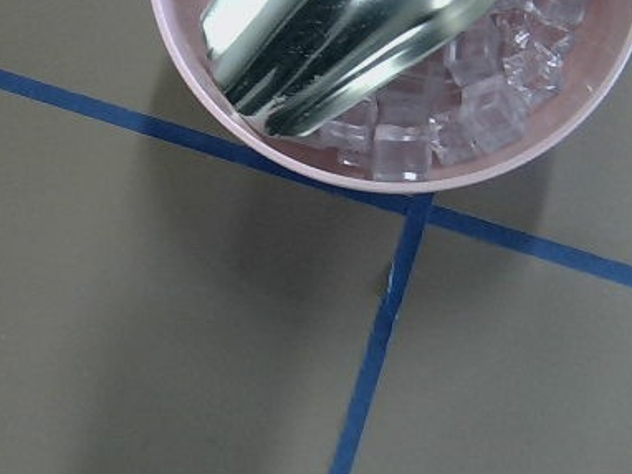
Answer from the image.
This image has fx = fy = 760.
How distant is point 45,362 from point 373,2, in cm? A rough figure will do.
Approximately 23 centimeters.
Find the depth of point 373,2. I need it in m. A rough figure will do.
Approximately 0.33 meters.
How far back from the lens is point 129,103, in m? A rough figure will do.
Approximately 0.40 meters.
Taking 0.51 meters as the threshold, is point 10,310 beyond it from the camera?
No.
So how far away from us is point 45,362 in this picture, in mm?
Approximately 380 millimeters.
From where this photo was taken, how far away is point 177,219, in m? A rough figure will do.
Approximately 0.39 meters.
